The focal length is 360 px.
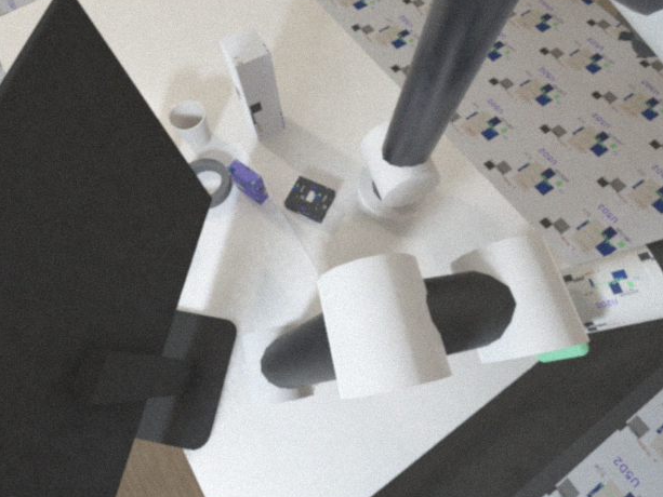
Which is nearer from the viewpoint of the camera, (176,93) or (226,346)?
(226,346)

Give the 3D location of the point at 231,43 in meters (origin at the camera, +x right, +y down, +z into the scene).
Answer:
(-0.175, -0.361, 0.635)

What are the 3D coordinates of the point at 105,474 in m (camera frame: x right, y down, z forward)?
(-0.293, 0.294, 0.466)

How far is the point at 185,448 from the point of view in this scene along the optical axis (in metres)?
0.598

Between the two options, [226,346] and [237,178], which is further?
[237,178]

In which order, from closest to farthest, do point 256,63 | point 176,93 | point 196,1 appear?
point 256,63 < point 176,93 < point 196,1

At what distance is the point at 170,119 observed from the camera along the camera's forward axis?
0.749m

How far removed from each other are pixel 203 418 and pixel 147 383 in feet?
0.569

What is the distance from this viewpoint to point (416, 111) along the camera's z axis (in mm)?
489

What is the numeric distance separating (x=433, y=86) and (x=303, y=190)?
0.356 m

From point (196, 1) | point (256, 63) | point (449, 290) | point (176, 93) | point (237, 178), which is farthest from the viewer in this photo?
point (196, 1)

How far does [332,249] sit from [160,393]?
0.385 meters

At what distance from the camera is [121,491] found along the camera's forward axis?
933 millimetres

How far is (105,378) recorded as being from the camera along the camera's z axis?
390 mm

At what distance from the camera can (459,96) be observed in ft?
1.514

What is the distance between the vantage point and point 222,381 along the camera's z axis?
0.632 meters

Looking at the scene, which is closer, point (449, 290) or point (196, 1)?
point (449, 290)

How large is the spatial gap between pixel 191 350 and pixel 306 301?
22.4cm

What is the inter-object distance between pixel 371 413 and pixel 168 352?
1.236ft

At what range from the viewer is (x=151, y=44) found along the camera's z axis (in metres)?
0.916

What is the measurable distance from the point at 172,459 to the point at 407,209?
3.912 feet

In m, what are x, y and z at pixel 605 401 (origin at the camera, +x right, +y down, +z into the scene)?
(0.369, 0.206, 0.493)

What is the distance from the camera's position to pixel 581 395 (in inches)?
21.60
